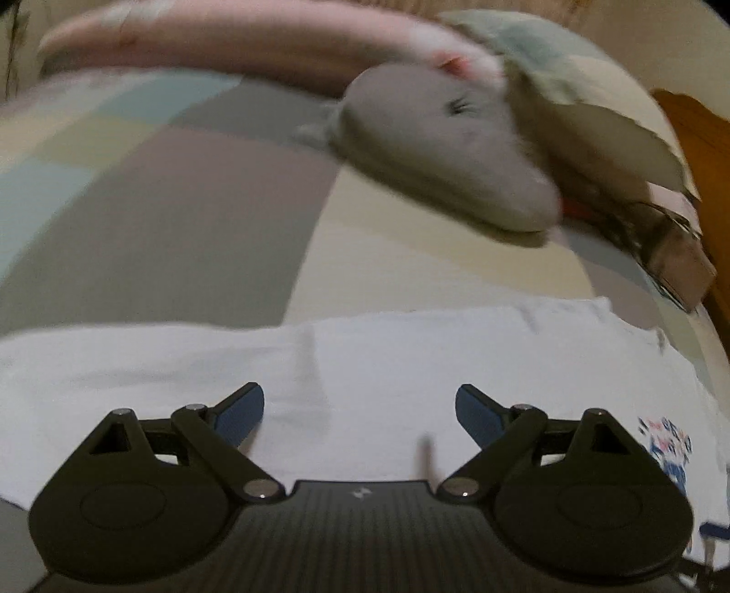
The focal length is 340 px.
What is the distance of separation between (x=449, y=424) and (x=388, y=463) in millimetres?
49

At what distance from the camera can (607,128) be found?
35.8 cm

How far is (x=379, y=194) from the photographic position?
345 mm

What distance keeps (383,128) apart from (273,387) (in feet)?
0.90

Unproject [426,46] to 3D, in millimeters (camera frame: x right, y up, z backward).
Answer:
(107, 432, -433)

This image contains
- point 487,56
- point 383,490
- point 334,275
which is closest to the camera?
point 383,490

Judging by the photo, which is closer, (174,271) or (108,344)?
(108,344)

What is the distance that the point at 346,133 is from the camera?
0.35 meters

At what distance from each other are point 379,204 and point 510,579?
33.0cm

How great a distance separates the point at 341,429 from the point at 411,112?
0.32 metres

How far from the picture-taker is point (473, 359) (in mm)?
239

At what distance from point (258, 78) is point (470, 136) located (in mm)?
434

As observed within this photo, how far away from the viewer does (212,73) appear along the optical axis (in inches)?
19.89

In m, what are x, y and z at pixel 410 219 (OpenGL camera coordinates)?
(0.050, 0.089, -0.332)

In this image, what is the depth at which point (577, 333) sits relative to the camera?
0.976 feet

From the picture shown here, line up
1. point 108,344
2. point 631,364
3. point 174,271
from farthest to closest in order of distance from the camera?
point 631,364 > point 174,271 > point 108,344

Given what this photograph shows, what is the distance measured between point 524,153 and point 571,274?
0.596 feet

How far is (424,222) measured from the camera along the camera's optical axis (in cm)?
33.7

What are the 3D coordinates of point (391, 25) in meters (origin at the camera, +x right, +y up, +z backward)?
(0.051, 0.473, -0.423)

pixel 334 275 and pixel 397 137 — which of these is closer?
pixel 334 275

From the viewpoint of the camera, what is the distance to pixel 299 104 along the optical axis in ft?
1.54

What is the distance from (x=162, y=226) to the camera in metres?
0.23

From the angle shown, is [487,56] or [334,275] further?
[487,56]
